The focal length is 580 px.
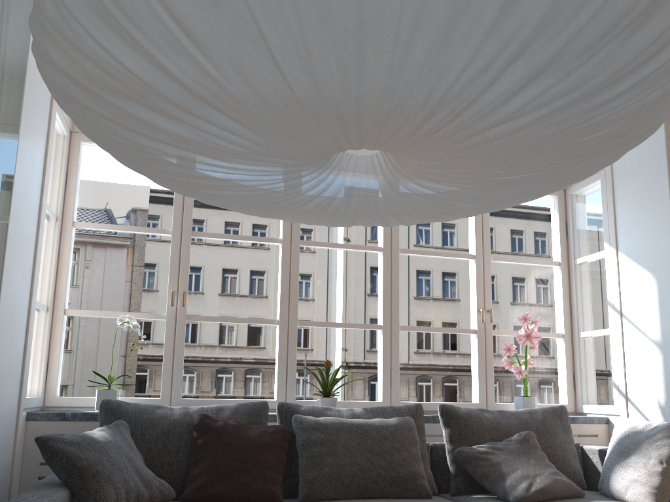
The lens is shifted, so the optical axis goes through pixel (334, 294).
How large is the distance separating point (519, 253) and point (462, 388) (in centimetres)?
1320

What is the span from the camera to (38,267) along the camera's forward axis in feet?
9.78

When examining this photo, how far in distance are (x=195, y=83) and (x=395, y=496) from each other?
7.41 feet

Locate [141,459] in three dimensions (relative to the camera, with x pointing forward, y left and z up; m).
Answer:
(2.59, 0.87, -0.74)

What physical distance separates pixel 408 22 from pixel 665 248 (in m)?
3.13

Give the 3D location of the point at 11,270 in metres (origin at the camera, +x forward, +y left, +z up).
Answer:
(2.55, 1.43, 0.10)

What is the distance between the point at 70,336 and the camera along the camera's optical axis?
5674cm

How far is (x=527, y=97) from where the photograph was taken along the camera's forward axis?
1041 mm

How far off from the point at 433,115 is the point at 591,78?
0.91ft

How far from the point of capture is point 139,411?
2.81 m

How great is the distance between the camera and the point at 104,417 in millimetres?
2770

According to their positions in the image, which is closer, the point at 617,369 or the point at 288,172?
the point at 288,172

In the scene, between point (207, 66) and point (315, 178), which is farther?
point (315, 178)

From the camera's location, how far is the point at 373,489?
2.74 meters

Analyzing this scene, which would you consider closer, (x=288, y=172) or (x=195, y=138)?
(x=195, y=138)

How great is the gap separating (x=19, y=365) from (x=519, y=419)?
263 cm

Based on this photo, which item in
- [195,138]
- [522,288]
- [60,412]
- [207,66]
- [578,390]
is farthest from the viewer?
[522,288]

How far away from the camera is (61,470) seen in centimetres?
225

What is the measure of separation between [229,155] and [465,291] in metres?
53.1

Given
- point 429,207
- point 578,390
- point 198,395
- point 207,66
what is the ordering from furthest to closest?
point 198,395 → point 578,390 → point 429,207 → point 207,66

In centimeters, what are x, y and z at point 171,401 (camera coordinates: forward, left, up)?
(344, 97, -64)

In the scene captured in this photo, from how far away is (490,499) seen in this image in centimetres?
282

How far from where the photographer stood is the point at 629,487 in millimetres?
2743
